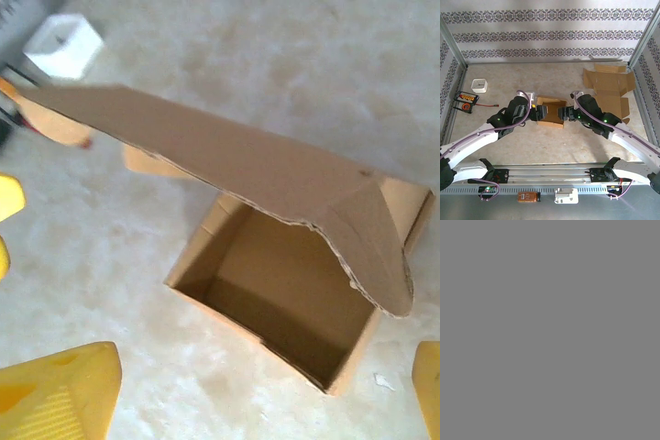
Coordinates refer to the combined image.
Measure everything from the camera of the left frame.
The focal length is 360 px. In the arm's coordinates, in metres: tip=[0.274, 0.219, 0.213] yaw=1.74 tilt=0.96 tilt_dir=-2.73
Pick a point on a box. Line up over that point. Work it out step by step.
Box: at (274, 293)
Where the gripper would land: (355, 387)
Offset right in the image ~ -0.059 m
Offset up in the image ~ 0.075 m
Image right, in the arm's axes = (cos(yaw), sin(yaw)) = (cos(1.74), sin(1.74)) = (-0.168, 0.986)
Image up, in the arm's axes = (-sin(yaw), cos(yaw)) = (-0.986, -0.168)
Move = offset right * image right + offset up * image up = -0.059 * (-0.168, 0.986) + 0.075 * (-0.986, -0.168) = (-0.064, -0.071) m
Target = tip + move = (0.274, 0.219) + (-0.064, -0.071) = (0.210, 0.148) m
Length of the move = sqrt((-0.064)**2 + (-0.071)**2) = 0.096 m
Lined up to begin with (within 0.02 m)? 0.096 >= 0.02, so no
